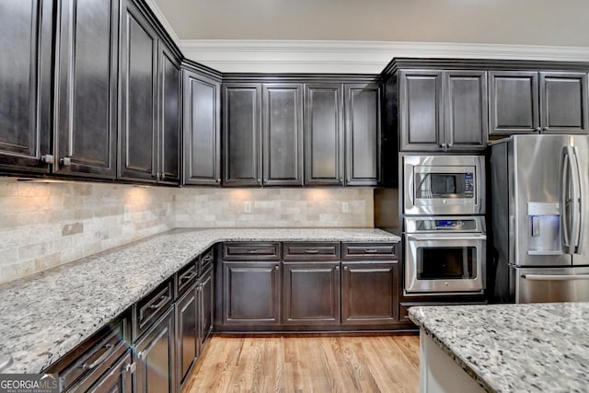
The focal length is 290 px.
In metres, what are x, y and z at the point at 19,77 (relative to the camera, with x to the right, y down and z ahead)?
(-0.98, -0.42, 1.02)

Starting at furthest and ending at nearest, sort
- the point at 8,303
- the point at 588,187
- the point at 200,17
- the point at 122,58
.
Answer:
1. the point at 200,17
2. the point at 588,187
3. the point at 122,58
4. the point at 8,303

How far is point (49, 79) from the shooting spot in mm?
1147

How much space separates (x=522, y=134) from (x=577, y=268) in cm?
121

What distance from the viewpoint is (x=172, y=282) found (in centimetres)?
165

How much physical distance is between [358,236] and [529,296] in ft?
4.84

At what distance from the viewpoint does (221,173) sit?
9.94ft

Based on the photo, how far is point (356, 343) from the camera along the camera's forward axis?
2.60 metres

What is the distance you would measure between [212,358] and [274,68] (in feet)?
9.80

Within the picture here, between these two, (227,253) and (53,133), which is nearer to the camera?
(53,133)

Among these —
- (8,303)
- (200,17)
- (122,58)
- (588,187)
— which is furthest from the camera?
(200,17)

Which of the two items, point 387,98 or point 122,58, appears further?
point 387,98

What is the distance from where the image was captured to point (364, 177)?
3.05m

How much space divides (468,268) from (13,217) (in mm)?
3276

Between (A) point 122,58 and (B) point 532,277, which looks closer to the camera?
(A) point 122,58

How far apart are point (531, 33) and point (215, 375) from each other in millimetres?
4461

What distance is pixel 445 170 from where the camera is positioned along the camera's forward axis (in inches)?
104

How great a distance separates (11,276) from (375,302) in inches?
101

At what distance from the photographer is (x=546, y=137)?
239cm

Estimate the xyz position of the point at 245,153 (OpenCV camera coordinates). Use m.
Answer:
(-0.52, -0.46, 3.04)

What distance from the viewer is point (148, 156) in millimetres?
2047

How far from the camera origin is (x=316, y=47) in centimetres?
324

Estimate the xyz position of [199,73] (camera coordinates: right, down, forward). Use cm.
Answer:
(-93, -121, 282)
